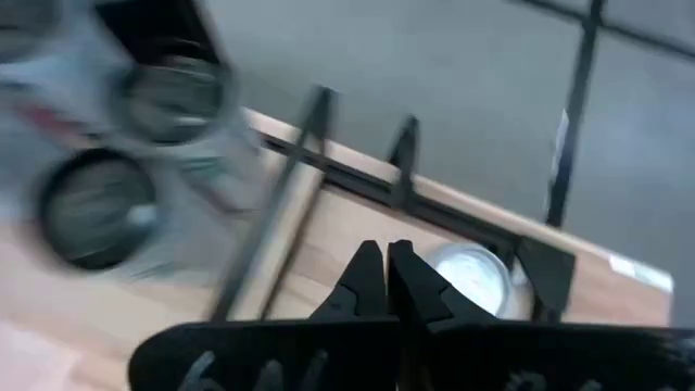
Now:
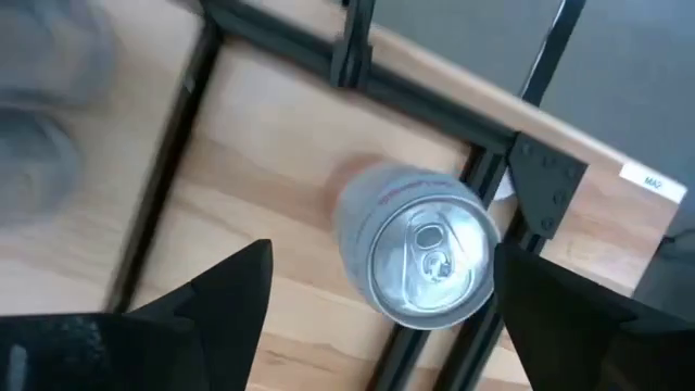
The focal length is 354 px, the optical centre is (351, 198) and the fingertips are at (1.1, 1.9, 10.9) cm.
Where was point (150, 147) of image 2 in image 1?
[284, 245]
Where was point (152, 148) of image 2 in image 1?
[285, 245]
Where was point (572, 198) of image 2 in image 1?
[573, 282]
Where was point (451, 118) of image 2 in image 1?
[472, 228]
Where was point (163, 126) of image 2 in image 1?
[293, 232]
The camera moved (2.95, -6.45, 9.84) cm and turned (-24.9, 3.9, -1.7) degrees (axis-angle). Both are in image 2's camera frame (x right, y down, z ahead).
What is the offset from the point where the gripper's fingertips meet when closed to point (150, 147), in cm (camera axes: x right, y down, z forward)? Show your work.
Same point in image 1: (284, 245)
Lens distortion: small
With the camera's turn undone = (284, 245) rotated by (24.9, -3.9, 1.7) degrees = (256, 84)
Shift in x = 256 - 150 = 106 px
Pixels from centre = 256 - 351 = -95 px
Depth = (focal length · move right - pixels from centre · move ahead) / shift = (354 · 2.95 - (-95) · 9.84) / 106 = (1044.3 - (-934.8)) / 106 = 1979.1 / 106 = 18.7 cm
Right of the camera = (x - centre x) · depth / focal length = (150 - 351) · 18.7 / 354 = -10.6 cm
Down from the camera = (y - centre y) · depth / focal length = (147 - 198) · 18.7 / 354 = -2.7 cm
From the fingertips = (right, down, depth) - fingertips = (-10.6, -2.7, 18.7) - (1.1, 1.9, 10.9) = (-11.7, -4.6, 7.8) cm
Between the fingers? no
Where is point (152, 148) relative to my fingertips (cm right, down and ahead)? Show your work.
Same point in image 1: (285, 245)
Lens distortion: small
With the camera's turn undone = (285, 245) rotated by (24.9, -3.9, 1.7) degrees = (257, 84)
Shift in x = 257 - 152 = 105 px
Pixels from centre = 257 - 351 = -94 px
Depth = (focal length · move right - pixels from centre · move ahead) / shift = (354 · 2.95 - (-94) · 9.84) / 105 = (1044.3 - (-924.96)) / 105 = 1969.26 / 105 = 18.8 cm
Right of the camera = (x - centre x) · depth / focal length = (152 - 351) · 18.8 / 354 = -10.6 cm
Down from the camera = (y - centre y) · depth / focal length = (148 - 198) · 18.8 / 354 = -2.7 cm
From the fingertips = (right, down, depth) - fingertips = (-10.6, -2.7, 18.8) - (1.1, 1.9, 10.9) = (-11.7, -4.6, 7.9) cm
Between the fingers? no
